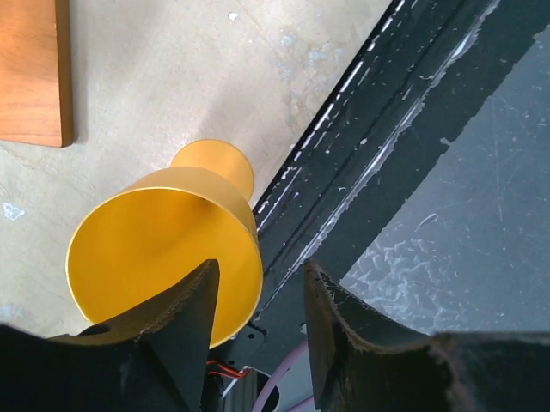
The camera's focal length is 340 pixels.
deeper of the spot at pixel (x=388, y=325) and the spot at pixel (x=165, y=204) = spot at pixel (x=165, y=204)
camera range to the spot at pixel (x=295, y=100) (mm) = 279
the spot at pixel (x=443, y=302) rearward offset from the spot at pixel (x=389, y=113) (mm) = 73
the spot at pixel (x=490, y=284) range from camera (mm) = 354
